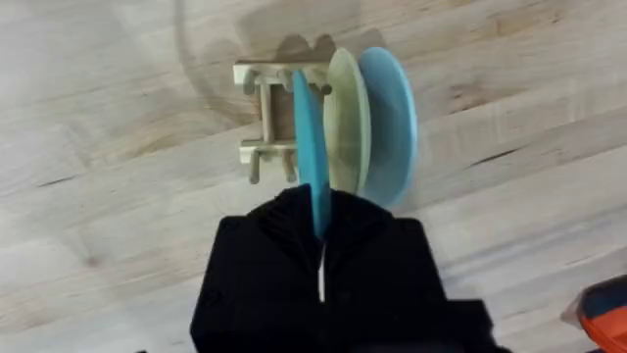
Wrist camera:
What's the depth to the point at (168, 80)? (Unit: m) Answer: 0.291 m
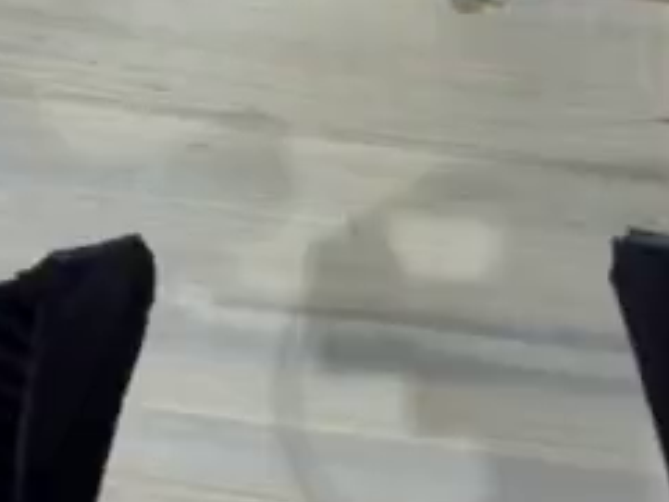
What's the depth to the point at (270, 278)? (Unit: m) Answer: 0.512 m
